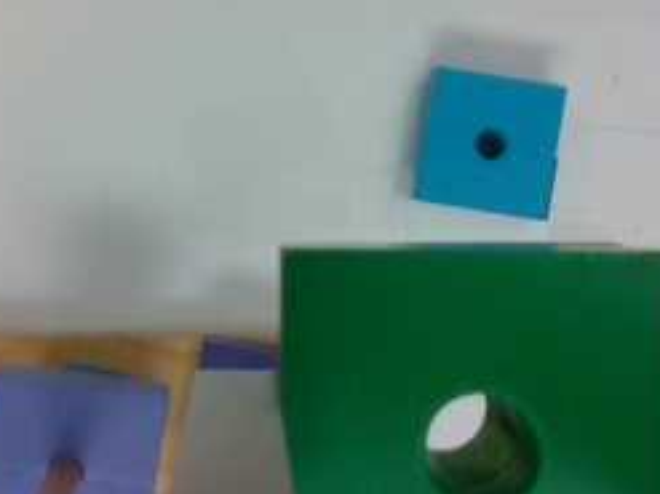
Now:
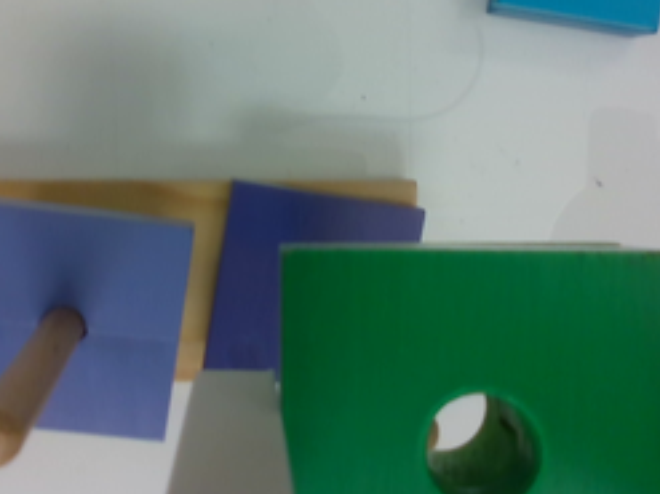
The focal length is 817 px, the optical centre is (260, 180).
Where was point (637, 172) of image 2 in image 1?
hidden
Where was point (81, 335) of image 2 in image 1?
[79, 477]
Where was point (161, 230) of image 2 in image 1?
[143, 396]
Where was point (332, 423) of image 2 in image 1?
moved
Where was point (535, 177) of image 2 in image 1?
hidden
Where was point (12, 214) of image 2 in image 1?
[29, 384]
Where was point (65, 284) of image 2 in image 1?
[68, 438]
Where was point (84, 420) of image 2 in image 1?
out of view
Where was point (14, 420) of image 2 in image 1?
out of view
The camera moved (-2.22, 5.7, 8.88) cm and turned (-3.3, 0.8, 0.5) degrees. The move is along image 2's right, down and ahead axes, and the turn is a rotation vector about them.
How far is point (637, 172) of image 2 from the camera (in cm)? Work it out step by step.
In image 1: hidden, so can't triangulate
Depth by eye ≈ 37.3 cm
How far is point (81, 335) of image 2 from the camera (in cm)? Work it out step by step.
In image 1: (79, 477)
Lens distortion: small
Corrected for the turn = (79, 477) rotated by (3.3, -0.8, -0.5) degrees = (73, 427)
Parallax in y = 427 - 335 = 92 px
Pixels from centre = 427 - 180 = 247 px
Depth = (focal length · move down - pixels from centre · move ahead) / parallax = (817 · 5.7 - 247 · 8.88) / 92 = (4656.9 - 2193.36) / 92 = 2463.54 / 92 = 26.8 cm
